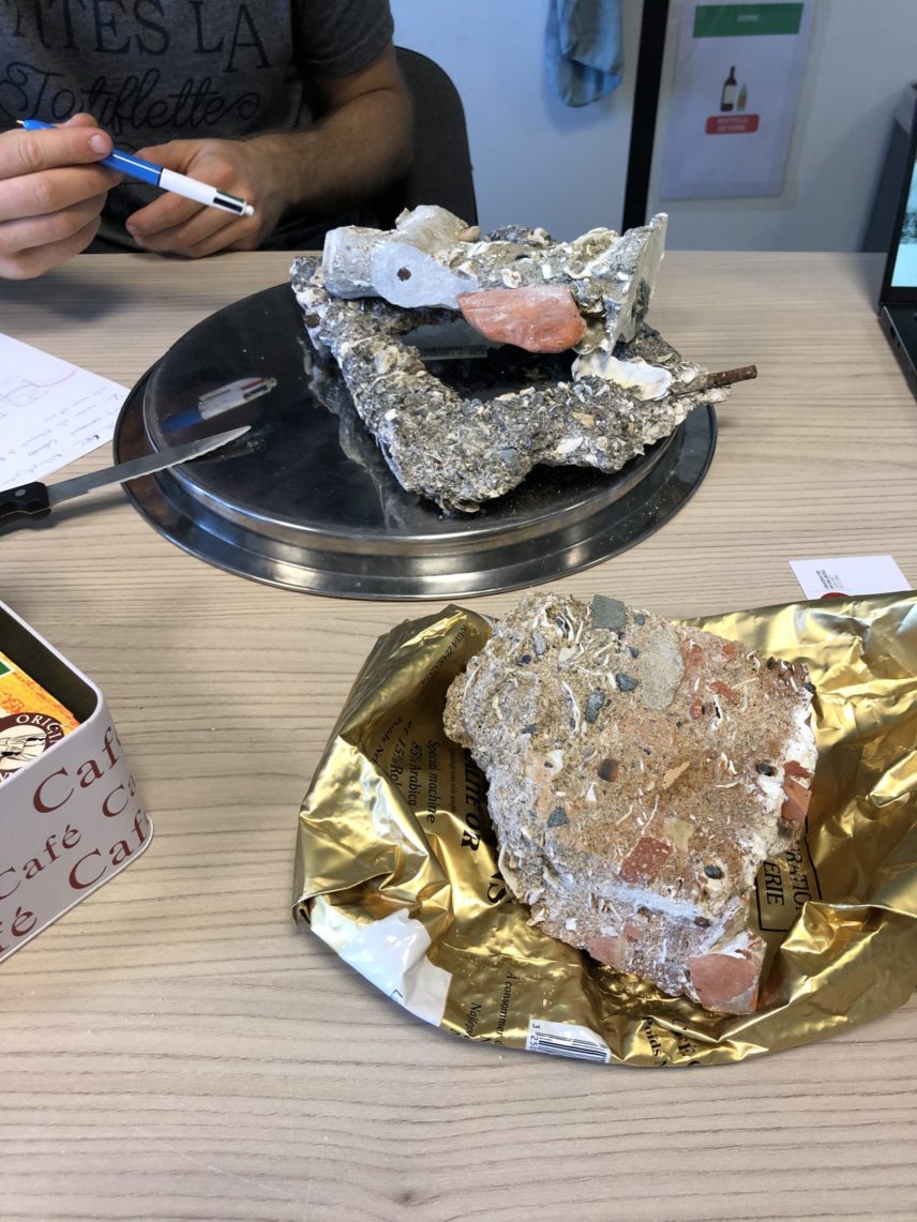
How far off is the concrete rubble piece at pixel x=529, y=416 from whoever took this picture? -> 75.9 cm
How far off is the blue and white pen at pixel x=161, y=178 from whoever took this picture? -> 87.8 cm
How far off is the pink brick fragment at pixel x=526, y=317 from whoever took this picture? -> 79.1 cm
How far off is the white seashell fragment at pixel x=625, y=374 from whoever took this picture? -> 79.1 cm
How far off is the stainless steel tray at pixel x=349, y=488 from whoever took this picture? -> 77.2 cm
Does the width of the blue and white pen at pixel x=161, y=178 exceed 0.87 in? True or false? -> false
